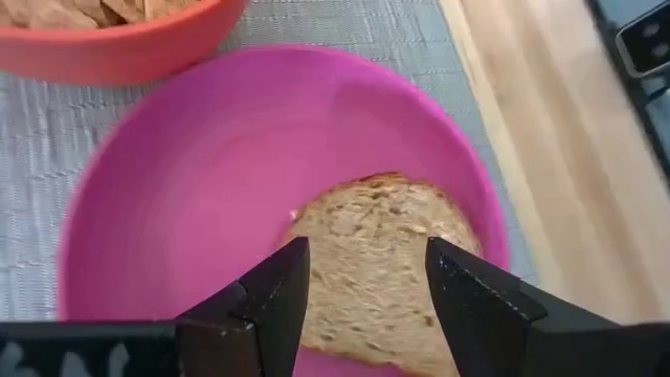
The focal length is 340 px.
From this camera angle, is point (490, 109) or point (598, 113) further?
point (598, 113)

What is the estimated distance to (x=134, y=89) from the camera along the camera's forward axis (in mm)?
159

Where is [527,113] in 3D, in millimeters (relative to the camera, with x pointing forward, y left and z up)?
(239, -134, 55)

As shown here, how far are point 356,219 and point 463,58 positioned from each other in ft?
0.496

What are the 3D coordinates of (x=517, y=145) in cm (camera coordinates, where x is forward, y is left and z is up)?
(22.8, -12.1, 3.1)

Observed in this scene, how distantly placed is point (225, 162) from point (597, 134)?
0.892 feet

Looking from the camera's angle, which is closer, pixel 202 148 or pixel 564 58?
pixel 202 148

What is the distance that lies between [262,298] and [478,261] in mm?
54

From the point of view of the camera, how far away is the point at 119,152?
0.131 meters

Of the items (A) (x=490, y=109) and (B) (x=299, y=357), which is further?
(A) (x=490, y=109)

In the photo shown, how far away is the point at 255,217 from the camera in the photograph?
0.160 m

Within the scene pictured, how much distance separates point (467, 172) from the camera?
185 millimetres

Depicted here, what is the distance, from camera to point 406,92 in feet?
0.593

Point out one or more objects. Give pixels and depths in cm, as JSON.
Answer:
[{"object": "toast slice", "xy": [378, 261], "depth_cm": 15.4}]

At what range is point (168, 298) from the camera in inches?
5.41

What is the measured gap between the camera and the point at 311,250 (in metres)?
0.147

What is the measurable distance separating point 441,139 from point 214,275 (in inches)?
5.30

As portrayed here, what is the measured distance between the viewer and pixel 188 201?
0.497 ft
